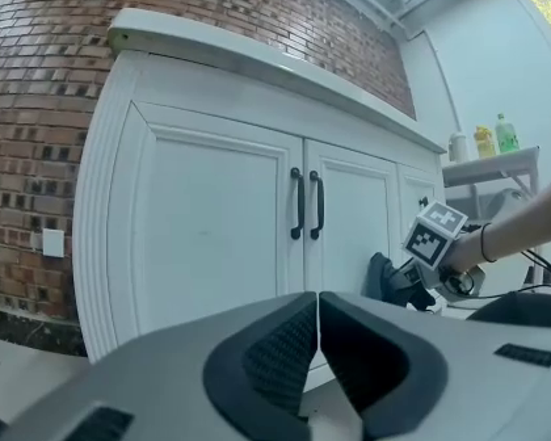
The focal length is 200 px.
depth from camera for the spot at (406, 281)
12.2 inches
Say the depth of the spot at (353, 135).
15.7 inches
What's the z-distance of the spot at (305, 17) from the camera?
36.4 inches
